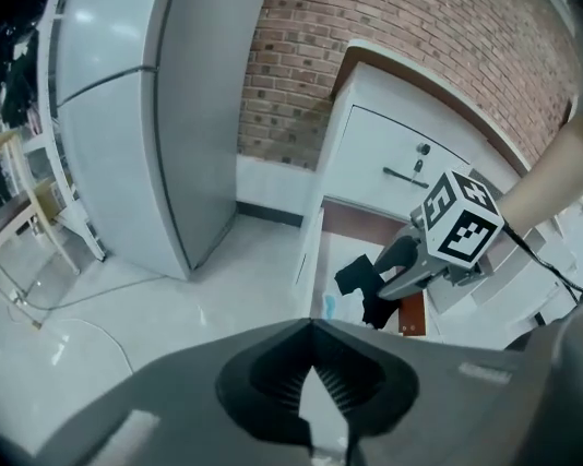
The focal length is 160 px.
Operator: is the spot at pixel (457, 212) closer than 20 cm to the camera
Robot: Yes.
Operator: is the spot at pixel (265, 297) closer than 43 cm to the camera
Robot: No.
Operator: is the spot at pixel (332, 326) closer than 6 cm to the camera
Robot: No.
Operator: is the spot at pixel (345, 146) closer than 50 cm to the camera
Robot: Yes.
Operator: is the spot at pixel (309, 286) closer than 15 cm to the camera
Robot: No.
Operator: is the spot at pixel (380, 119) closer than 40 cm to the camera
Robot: Yes.
